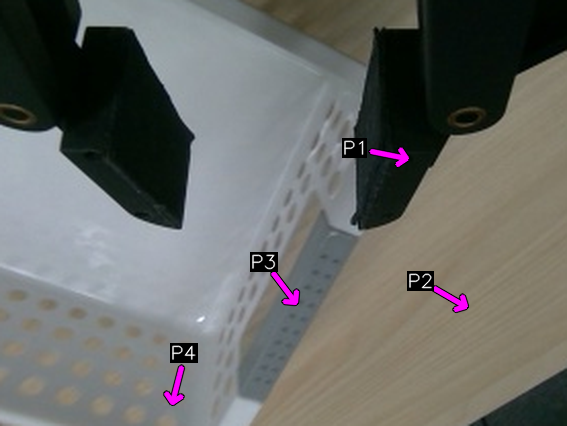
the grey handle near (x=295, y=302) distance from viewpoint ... 146 millimeters
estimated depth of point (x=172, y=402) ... 201 millimeters
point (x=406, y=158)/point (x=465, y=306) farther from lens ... Point (x=465, y=306)
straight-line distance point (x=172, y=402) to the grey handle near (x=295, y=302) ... 96 millimeters
